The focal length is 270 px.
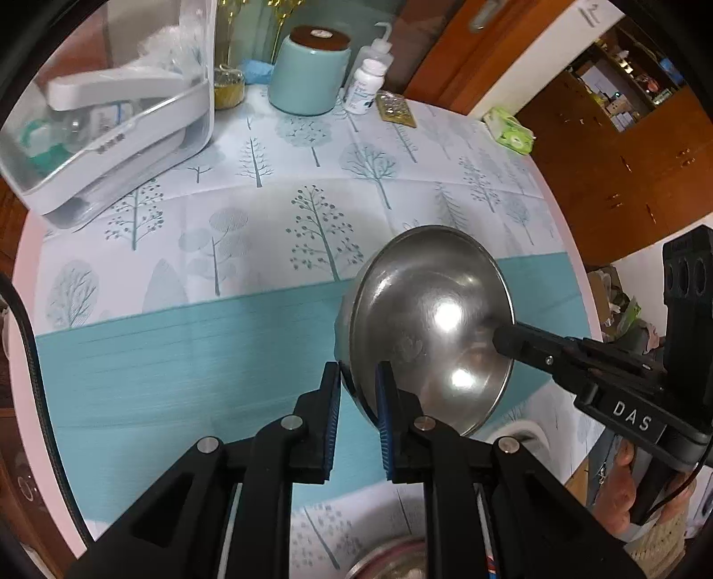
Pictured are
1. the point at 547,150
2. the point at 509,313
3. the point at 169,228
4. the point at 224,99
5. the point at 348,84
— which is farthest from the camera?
the point at 547,150

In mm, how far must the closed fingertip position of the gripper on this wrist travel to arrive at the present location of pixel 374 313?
32

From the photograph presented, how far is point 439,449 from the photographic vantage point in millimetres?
65

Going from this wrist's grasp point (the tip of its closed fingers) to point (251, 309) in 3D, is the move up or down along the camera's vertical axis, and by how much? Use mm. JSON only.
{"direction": "up", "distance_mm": 28}

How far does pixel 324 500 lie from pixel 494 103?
0.850 metres

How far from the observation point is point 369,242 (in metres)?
0.322

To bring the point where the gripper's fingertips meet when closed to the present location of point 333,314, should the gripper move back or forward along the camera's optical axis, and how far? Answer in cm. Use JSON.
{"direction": "forward", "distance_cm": 15.3}

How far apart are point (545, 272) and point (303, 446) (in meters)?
0.549

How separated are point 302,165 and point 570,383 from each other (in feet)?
1.166

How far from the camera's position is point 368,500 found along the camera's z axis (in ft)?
0.788

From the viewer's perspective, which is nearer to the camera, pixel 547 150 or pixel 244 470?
pixel 244 470

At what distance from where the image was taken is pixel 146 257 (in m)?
0.230

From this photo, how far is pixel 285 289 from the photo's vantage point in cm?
27.4

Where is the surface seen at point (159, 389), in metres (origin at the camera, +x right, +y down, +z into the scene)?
(-0.188, 0.084, 0.205)

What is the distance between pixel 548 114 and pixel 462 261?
7.188 feet

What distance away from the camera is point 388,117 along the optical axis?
1.327 ft

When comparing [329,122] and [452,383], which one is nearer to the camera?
[452,383]

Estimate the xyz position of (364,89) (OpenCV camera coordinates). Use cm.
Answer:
(1.6, -33.4, 33.5)

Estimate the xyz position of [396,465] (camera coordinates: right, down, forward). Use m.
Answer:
(0.011, 0.044, 0.064)

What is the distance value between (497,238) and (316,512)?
0.473 metres

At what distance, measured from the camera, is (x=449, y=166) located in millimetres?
424

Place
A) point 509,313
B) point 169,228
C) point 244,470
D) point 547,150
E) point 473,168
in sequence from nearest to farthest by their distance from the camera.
1. point 244,470
2. point 509,313
3. point 169,228
4. point 473,168
5. point 547,150

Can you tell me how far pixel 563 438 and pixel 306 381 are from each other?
1.628ft

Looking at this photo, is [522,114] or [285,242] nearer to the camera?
[285,242]

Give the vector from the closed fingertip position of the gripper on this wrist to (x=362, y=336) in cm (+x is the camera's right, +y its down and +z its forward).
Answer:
(0.4, -1.8, 0.4)

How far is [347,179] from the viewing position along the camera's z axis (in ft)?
1.110

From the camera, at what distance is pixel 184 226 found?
0.828 feet
